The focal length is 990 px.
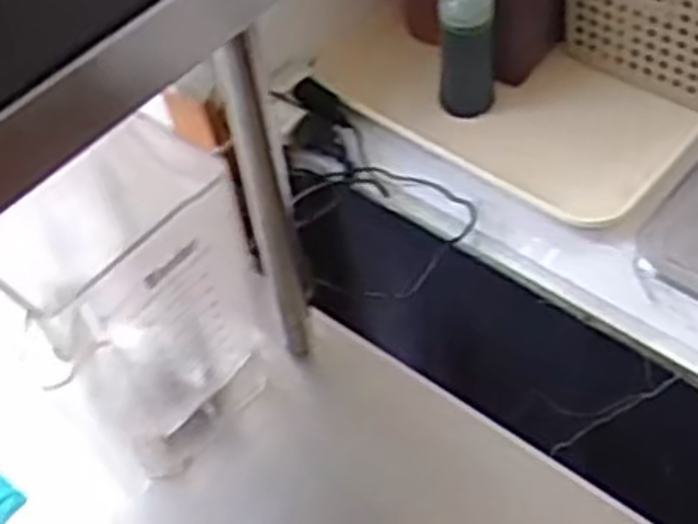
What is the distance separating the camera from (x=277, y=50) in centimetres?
94.0

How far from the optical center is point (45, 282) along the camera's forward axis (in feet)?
2.41

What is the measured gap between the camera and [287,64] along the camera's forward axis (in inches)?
37.66

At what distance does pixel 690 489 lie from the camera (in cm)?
80.1

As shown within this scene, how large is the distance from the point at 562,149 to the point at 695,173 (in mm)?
117

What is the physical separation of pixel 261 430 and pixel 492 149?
0.32 metres

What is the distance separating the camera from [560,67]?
950 mm

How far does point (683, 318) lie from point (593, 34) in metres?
0.30

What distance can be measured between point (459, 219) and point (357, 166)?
0.351 ft

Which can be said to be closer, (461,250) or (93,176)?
(93,176)

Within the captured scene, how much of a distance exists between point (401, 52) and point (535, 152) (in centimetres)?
18.7

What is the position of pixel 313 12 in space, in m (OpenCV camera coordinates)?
(-0.033, -0.232, 0.920)

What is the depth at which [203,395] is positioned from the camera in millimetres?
675

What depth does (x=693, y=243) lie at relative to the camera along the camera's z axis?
0.81 metres

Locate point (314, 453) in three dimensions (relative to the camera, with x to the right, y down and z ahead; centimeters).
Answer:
(-2.5, 14.4, 75.6)

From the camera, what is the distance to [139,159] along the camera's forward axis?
28.61 inches

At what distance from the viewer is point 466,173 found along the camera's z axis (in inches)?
33.87

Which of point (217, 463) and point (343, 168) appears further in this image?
point (343, 168)

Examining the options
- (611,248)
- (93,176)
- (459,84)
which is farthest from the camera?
(459,84)

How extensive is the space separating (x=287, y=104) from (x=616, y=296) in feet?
1.11

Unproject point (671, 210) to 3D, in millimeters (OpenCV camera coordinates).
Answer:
(269, -43, 815)

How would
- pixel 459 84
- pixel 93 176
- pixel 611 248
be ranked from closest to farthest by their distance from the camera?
1. pixel 93 176
2. pixel 611 248
3. pixel 459 84
